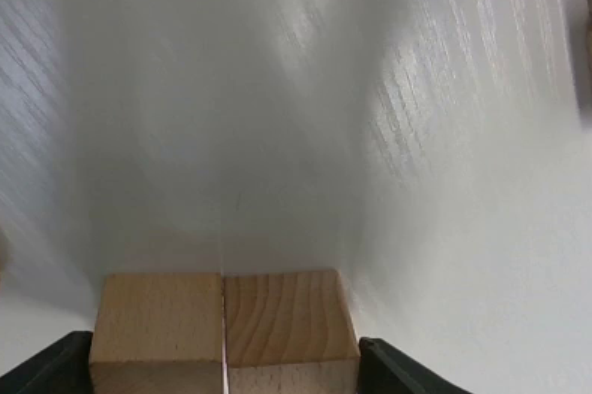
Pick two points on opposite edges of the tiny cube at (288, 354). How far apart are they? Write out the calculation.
Actual size ≈ 2.9 cm
Edges: (227, 358), (357, 351)
Size in pixels = √((357 - 227)² + (358 - 351)²) = 130 px
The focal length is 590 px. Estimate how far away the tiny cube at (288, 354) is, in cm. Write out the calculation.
Distance from the camera = focal length × actual size / size in pixels = 590 × 2.9 / 130 = 13.2 cm
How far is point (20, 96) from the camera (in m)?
0.119
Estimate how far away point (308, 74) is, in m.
0.118
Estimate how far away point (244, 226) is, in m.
0.141
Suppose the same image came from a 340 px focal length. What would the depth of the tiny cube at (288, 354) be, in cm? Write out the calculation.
Distance from the camera = focal length × actual size / size in pixels = 340 × 2.9 / 130 = 7.6 cm
